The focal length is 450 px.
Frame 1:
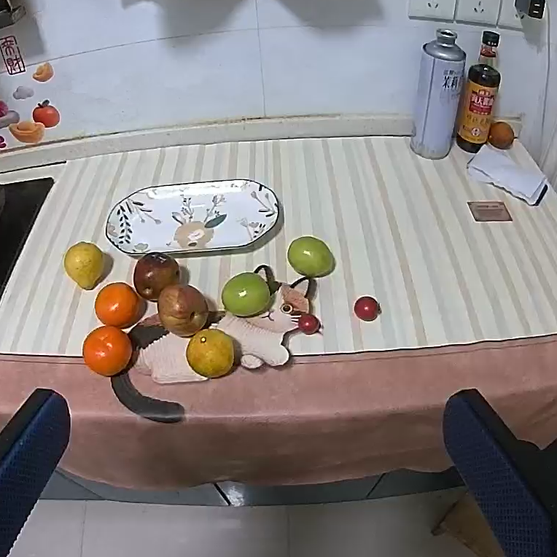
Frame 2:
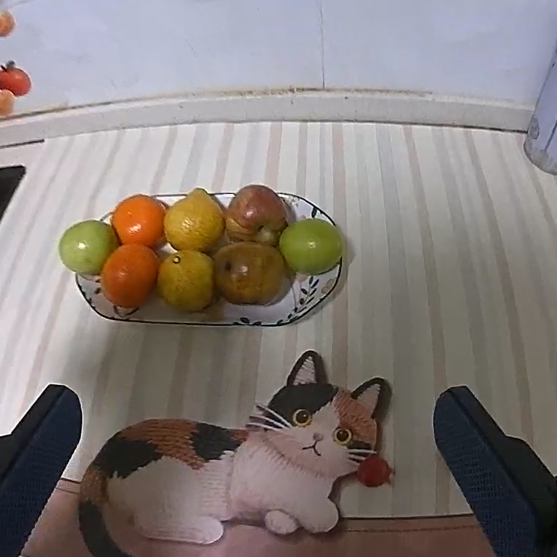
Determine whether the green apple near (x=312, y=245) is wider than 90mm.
No.
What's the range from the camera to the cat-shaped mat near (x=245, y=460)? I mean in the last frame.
About 369mm.
